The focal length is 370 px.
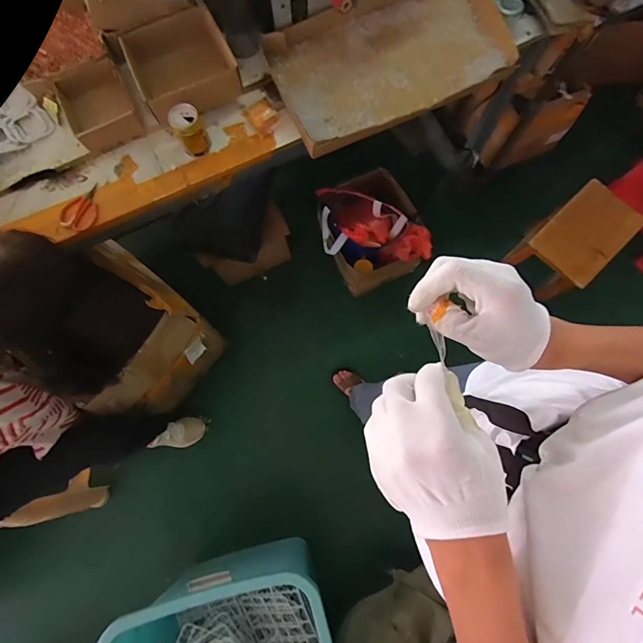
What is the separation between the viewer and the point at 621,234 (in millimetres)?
1032

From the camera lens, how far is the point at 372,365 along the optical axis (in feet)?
4.343

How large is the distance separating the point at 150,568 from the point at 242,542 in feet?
1.073

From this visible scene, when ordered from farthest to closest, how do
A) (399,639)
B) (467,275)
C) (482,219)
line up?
(482,219), (399,639), (467,275)

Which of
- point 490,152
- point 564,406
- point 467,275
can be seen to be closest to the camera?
point 467,275

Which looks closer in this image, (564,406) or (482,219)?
(564,406)

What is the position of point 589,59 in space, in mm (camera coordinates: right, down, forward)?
(925, -906, 1283)

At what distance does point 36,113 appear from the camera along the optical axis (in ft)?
2.622

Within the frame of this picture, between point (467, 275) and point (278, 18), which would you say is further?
point (278, 18)

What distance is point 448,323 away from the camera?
29.9 cm

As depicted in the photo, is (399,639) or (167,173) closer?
(167,173)

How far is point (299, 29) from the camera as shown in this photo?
78.4cm

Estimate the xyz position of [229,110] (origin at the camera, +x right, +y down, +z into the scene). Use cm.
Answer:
(-20.2, -46.2, 81.3)

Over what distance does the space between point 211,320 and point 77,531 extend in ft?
2.739

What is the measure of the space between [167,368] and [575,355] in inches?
38.84

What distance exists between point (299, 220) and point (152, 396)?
767 mm

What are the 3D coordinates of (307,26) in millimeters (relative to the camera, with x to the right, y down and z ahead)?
(-30, -624, 786)

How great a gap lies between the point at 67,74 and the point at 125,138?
157 mm

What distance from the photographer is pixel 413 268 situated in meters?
1.377

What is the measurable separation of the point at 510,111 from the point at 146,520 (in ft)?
5.936

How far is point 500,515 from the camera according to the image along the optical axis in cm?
24.5

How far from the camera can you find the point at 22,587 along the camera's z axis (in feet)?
4.035

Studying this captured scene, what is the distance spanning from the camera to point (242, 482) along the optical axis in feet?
4.393
